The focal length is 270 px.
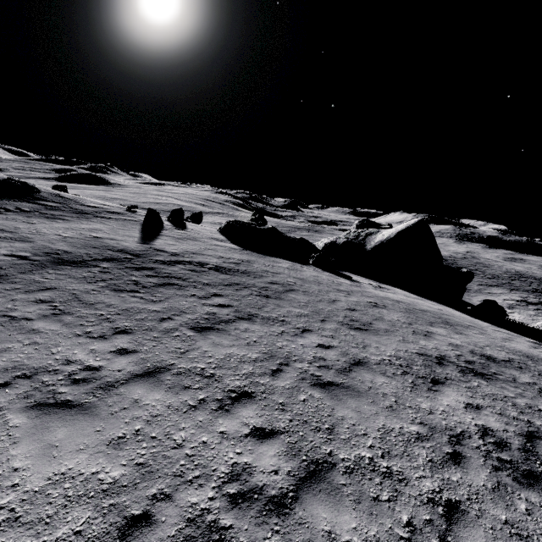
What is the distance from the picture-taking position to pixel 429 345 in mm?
10227

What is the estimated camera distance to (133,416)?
204 inches

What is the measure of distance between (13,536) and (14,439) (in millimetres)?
1608

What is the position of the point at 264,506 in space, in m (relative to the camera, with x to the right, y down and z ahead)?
(-0.09, 3.51, 4.04)

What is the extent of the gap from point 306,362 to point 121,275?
881cm

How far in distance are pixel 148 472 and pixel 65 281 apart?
8932 millimetres

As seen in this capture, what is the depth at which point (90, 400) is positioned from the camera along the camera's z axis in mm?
5348

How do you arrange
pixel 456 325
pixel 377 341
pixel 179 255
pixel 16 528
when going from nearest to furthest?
pixel 16 528, pixel 377 341, pixel 456 325, pixel 179 255

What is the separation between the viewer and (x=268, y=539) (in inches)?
144

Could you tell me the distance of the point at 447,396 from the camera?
24.2 feet

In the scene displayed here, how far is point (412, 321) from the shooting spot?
1250cm

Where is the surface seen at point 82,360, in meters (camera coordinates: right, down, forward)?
(-4.46, 2.12, 6.42)

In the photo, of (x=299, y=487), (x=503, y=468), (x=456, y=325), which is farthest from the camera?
(x=456, y=325)

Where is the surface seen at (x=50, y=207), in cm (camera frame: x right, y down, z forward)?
(-1793, -520, 2203)

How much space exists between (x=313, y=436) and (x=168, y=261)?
39.2ft

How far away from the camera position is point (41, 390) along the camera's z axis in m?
5.39

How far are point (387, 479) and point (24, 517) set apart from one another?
536cm

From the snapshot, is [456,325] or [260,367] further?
[456,325]

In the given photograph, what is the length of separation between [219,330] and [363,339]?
5.15 meters

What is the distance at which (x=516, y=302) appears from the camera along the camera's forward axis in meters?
43.5

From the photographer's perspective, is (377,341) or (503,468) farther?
(377,341)

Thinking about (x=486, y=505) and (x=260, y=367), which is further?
(x=260, y=367)

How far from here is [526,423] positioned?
6859 millimetres
